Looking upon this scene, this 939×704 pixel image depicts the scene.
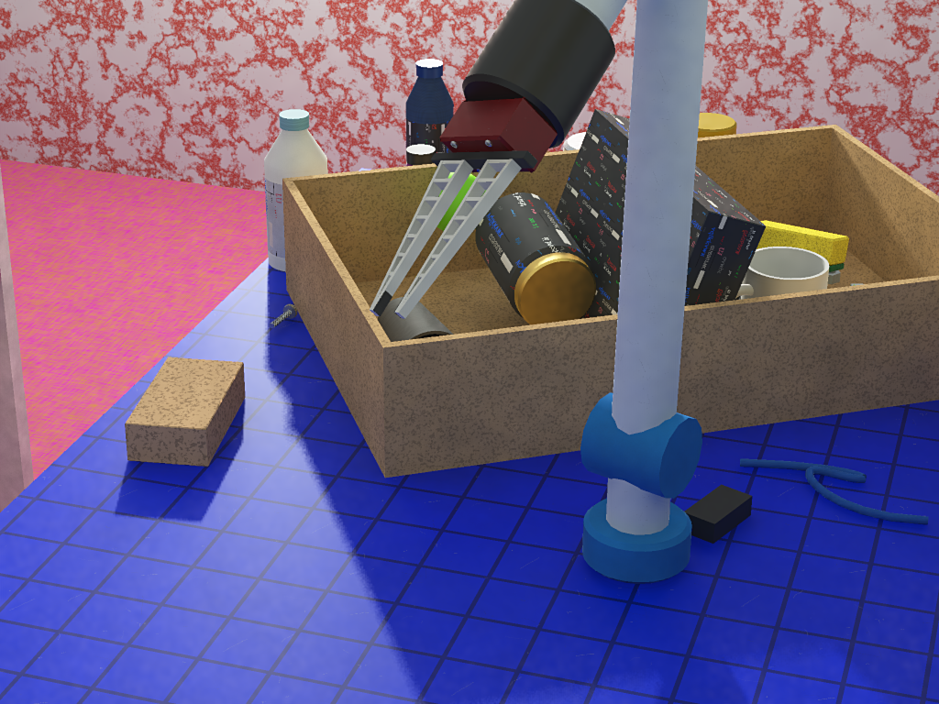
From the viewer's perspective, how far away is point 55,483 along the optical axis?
1.576m

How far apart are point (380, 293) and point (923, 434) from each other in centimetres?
70.3

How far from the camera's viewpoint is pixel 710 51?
417.1 cm

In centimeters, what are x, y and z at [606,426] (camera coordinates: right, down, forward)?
(10.2, 5.5, 141.9)

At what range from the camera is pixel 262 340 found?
5.988 feet

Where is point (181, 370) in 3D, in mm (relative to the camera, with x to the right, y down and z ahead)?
(-254, 17, 1684)

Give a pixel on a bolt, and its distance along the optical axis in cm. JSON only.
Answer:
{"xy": [287, 313], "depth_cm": 185.9}

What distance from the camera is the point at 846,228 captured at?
2023 millimetres

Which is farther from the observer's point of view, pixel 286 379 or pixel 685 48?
pixel 286 379

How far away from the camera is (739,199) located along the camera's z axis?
2032 mm

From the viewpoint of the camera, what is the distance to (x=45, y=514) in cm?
153.1

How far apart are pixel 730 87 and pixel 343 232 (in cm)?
242.5

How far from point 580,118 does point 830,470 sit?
280.8cm

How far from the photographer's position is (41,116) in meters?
4.759

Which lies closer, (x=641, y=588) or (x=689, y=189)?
(x=689, y=189)

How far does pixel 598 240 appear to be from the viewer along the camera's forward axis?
178.3cm

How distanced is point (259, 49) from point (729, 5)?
1.124m

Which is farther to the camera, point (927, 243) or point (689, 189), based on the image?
point (927, 243)
